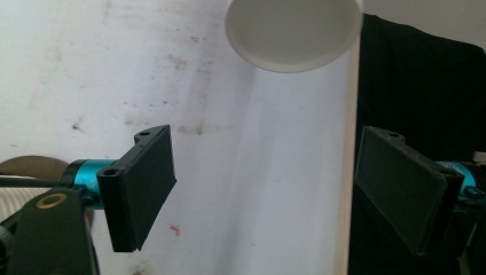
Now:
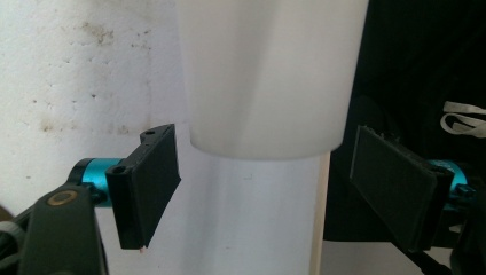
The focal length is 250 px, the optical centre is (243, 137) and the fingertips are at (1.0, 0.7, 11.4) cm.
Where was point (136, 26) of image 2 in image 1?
[203, 59]
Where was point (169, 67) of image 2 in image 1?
[222, 86]
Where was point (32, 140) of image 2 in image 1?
[117, 130]
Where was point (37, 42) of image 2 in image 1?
[137, 65]
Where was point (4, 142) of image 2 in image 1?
[99, 129]
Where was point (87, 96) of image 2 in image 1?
[161, 102]
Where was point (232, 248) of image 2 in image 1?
[257, 245]
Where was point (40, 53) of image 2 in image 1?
[137, 72]
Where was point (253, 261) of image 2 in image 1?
[277, 263]
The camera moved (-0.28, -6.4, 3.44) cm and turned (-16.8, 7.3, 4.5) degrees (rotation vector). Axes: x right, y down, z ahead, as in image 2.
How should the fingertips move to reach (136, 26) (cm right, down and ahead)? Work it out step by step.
Same point in image 1: (203, 59)
Lens distortion: small
With the camera's turn undone = (203, 59) rotated by (16.8, -7.3, -4.5) degrees = (150, -31)
Disparity in y = -31 - 26 = -57 px
Pixels from centre = -31 - 137 = -168 px
Depth = (focal length * move down - pixels from centre * move ahead) / disparity = (250 * (-6.4) - (-168) * 3.44) / (-57) = (-1600 - (-577.92)) / (-57) = -1022.08 / (-57) = 17.9 cm
Right of the camera = (x - centre x) * depth / focal length = (136 - 243) * 17.9 / 250 = -7.7 cm
Down from the camera = (y - centre y) * depth / focal length = (26 - 137) * 17.9 / 250 = -7.9 cm
From the fingertips = (right, down, depth) - fingertips = (-7.7, -7.9, 17.9) - (1.0, 0.7, 11.4) = (-8.7, -8.6, 6.5) cm
Is that point where the fingertips would close? no
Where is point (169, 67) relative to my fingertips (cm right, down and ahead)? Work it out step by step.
Same point in image 1: (222, 86)
Lens distortion: small
With the camera's turn undone = (222, 86) rotated by (16.8, -7.3, -4.5) degrees = (177, 4)
Disparity in y = 4 - 67 = -63 px
Pixels from centre = 4 - 137 = -133 px
Depth = (focal length * move down - pixels from centre * move ahead) / disparity = (250 * (-6.4) - (-133) * 3.44) / (-63) = (-1600 - (-457.52)) / (-63) = -1142.48 / (-63) = 18.1 cm
Right of the camera = (x - centre x) * depth / focal length = (169 - 243) * 18.1 / 250 = -5.4 cm
Down from the camera = (y - centre y) * depth / focal length = (67 - 137) * 18.1 / 250 = -5.1 cm
From the fingertips = (right, down, depth) - fingertips = (-5.4, -5.1, 18.1) - (1.0, 0.7, 11.4) = (-6.4, -5.8, 6.7) cm
Is that point where the fingertips would close? no
